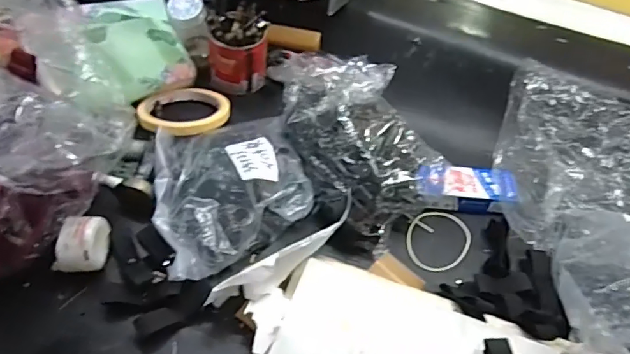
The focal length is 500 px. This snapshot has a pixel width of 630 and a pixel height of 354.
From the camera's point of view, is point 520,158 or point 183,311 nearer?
point 183,311

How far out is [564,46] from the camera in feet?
1.938

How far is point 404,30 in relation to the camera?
23.17 inches

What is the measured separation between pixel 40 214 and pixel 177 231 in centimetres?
10.7

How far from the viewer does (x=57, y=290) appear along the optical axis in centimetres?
40.6

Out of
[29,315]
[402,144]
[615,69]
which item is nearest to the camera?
[29,315]

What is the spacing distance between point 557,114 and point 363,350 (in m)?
0.351

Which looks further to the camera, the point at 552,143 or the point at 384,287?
the point at 552,143

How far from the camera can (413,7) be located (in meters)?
0.627

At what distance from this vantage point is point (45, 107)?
0.313 m

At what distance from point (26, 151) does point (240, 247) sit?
185 millimetres

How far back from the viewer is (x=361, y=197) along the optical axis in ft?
1.442

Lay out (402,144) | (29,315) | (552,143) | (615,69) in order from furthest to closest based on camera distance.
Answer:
(615,69), (552,143), (402,144), (29,315)

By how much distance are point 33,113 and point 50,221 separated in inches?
4.63

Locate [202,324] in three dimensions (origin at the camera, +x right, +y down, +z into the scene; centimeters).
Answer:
(-9.5, 12.4, 41.6)

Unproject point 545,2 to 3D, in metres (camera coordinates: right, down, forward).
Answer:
(0.306, -0.232, 0.657)

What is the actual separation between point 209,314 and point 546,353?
0.873 ft

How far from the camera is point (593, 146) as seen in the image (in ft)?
1.697

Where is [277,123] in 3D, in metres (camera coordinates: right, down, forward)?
(-0.041, -0.057, 0.533)

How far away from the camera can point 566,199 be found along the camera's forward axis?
0.517 meters

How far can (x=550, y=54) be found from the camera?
0.592 metres

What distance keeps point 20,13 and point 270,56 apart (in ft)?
1.070

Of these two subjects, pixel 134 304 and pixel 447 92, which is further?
pixel 447 92
